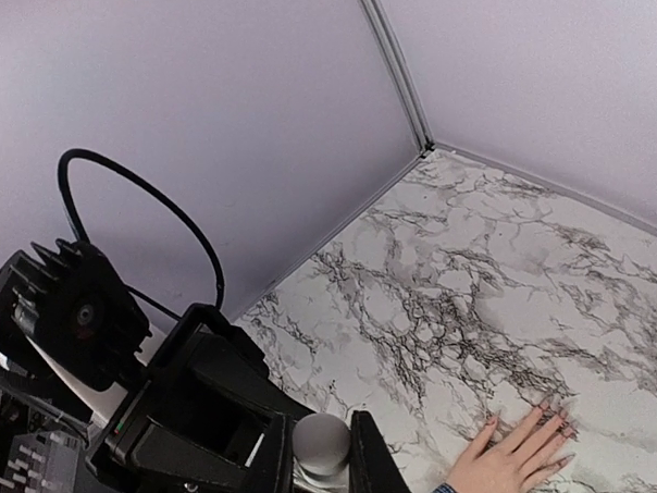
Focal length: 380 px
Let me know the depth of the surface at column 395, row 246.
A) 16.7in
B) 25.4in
B)
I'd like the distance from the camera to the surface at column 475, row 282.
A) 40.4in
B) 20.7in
B)
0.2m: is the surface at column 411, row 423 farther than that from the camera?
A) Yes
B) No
A)
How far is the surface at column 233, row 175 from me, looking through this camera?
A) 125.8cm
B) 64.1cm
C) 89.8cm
B)
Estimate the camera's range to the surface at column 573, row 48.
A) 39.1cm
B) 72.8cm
A)
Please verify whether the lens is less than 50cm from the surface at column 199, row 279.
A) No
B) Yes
A)
